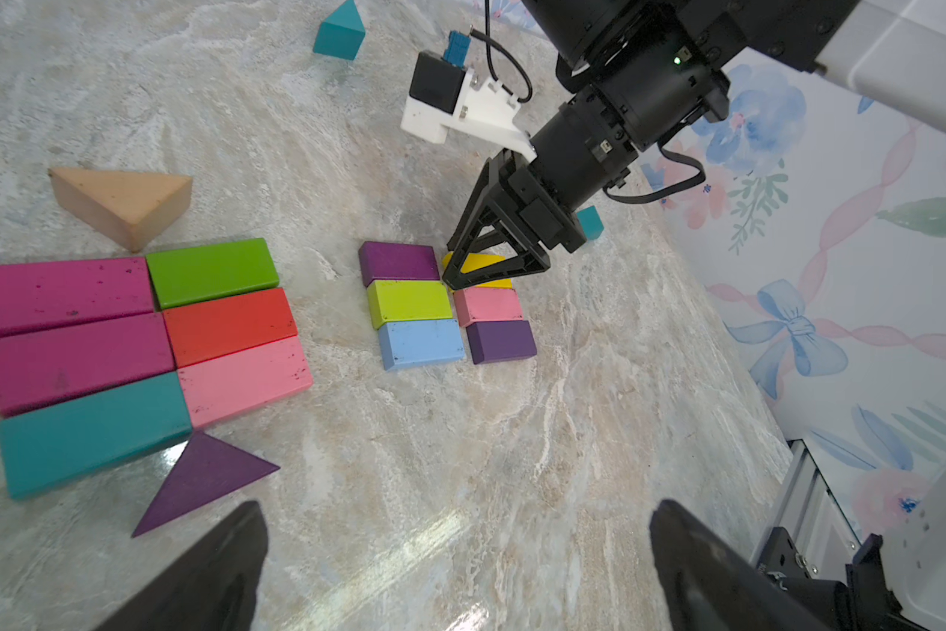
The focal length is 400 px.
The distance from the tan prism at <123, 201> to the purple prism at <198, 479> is 13 cm.
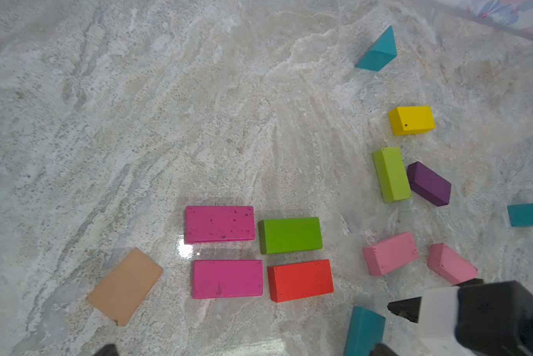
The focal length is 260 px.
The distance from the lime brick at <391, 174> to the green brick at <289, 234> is 15 cm.
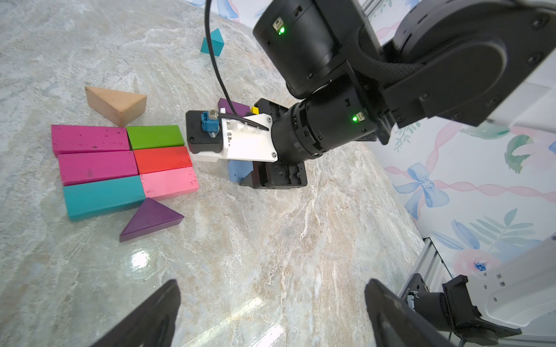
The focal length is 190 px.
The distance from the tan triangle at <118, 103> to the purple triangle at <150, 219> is 13 cm.
